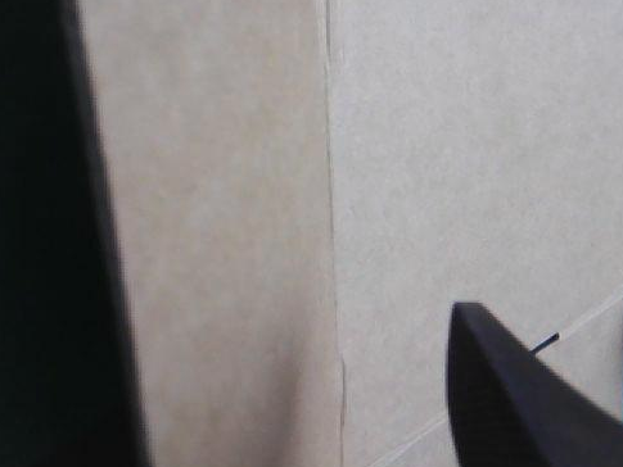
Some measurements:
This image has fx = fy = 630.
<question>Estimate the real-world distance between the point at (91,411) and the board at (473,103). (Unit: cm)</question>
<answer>14.0cm</answer>
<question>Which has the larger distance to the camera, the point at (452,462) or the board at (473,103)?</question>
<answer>the point at (452,462)</answer>
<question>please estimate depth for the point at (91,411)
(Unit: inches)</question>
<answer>5.4in</answer>
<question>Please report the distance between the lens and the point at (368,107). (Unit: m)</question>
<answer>0.170m</answer>
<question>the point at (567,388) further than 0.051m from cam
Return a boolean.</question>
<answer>true</answer>
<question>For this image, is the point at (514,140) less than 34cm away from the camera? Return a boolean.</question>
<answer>true</answer>
